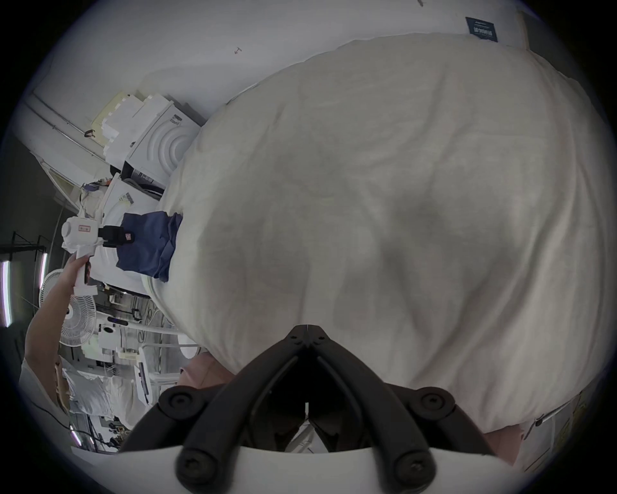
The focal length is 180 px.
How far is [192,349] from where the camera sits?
97.9 centimetres

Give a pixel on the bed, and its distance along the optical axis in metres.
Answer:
[399,199], 0.157 metres

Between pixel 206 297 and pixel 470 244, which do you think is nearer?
pixel 470 244

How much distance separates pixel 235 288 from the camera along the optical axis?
0.226 m

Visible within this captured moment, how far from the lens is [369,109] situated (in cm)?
21.3

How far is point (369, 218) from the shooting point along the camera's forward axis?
0.167 meters

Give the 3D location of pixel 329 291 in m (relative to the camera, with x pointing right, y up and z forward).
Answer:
(0.019, -0.040, 0.163)

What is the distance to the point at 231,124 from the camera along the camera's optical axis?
1.686 ft

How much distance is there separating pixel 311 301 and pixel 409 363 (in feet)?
0.341

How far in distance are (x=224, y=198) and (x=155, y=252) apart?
0.291m

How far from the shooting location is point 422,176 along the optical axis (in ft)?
0.497

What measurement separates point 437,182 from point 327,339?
170 mm

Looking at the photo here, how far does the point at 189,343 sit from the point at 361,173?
143.9 cm

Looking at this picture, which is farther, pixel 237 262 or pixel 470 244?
pixel 237 262

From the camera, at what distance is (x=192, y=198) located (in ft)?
1.404

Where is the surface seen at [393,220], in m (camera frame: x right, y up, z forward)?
(0.078, 0.025, 0.155)

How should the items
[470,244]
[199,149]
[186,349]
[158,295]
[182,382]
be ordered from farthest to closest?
1. [186,349]
2. [199,149]
3. [158,295]
4. [182,382]
5. [470,244]

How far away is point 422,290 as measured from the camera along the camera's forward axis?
0.124 metres

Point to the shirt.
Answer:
(147, 243)
